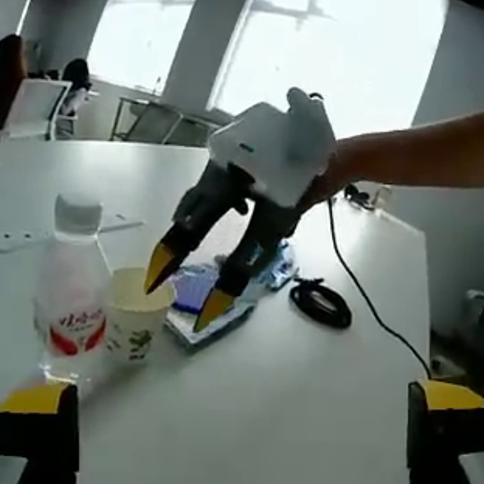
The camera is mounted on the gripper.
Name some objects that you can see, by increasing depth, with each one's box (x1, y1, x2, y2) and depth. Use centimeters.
1. clear plastic bottle: [34, 194, 110, 391]; 19.2 cm
2. paper cup: [105, 268, 175, 365]; 26.4 cm

